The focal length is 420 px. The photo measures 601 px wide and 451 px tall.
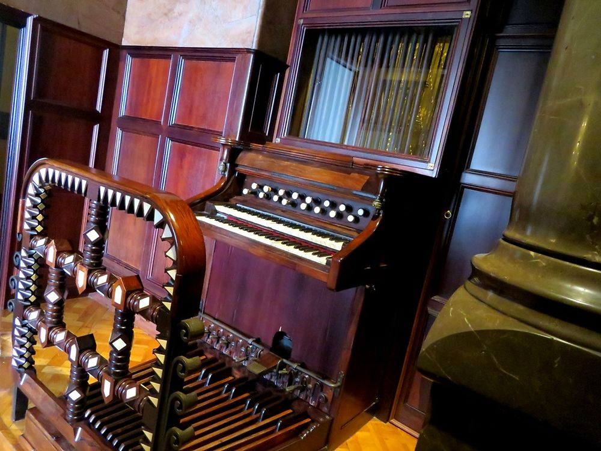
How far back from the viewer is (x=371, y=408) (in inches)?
91.4

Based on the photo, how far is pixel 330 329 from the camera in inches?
82.8

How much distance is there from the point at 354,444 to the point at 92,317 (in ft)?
6.44

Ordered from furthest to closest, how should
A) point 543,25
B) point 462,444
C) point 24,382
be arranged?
point 543,25 → point 24,382 → point 462,444

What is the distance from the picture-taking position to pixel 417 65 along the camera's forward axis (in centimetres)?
218

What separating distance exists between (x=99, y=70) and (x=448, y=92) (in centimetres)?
239

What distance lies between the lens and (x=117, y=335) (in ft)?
3.92

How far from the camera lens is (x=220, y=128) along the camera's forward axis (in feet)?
8.47

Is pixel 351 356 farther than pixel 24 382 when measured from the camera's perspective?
Yes

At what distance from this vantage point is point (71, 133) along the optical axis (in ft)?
9.52

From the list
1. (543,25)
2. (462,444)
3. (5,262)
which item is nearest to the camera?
(462,444)

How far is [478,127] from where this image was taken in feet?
6.92

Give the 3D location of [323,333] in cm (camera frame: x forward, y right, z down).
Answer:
(212, 12, 55)

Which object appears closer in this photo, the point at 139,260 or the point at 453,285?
the point at 453,285

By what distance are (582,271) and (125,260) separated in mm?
3023

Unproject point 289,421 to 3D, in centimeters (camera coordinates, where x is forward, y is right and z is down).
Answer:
(190, -5, 89)

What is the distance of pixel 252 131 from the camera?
2.52m

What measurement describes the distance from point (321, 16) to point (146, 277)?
80.4 inches

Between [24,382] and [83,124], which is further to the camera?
[83,124]

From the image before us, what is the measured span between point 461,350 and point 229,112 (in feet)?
6.86

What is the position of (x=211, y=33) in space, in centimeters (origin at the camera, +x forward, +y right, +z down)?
(260, -55, -119)

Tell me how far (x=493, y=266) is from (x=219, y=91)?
2.18 metres

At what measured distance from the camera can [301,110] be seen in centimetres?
255
